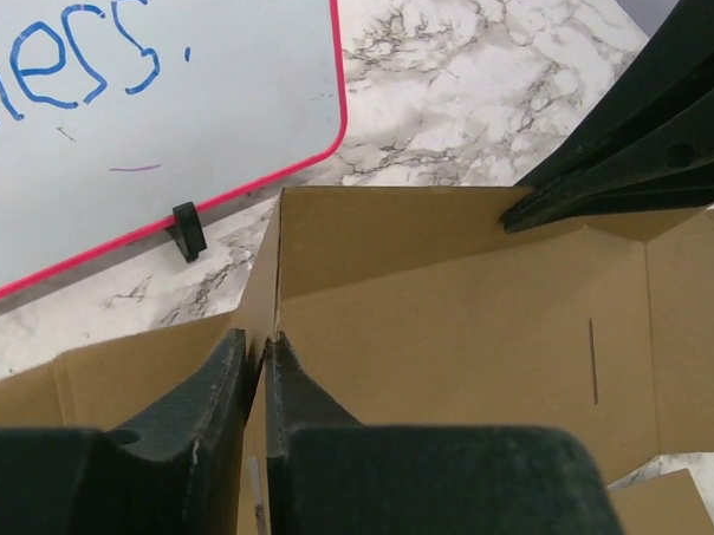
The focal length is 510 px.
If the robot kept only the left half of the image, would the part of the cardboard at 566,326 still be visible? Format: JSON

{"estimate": "no"}

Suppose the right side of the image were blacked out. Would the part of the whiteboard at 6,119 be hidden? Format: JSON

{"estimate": "no"}

